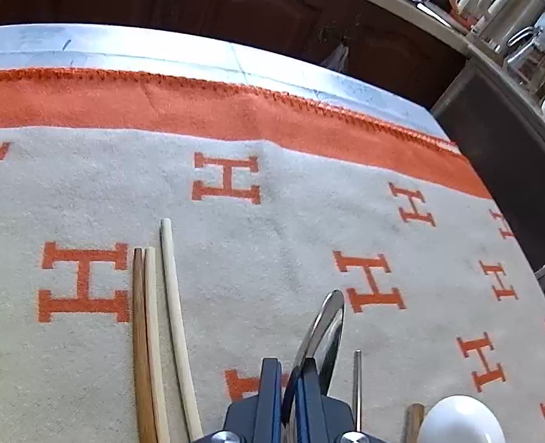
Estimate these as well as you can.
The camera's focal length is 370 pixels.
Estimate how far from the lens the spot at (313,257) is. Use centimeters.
22.7 cm
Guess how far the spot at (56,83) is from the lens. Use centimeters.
24.6 cm
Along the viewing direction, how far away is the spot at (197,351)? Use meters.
0.161 m
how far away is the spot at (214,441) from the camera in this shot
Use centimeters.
7.1 cm
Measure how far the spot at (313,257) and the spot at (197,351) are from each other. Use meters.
0.098 m
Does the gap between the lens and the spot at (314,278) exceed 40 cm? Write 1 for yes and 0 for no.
0
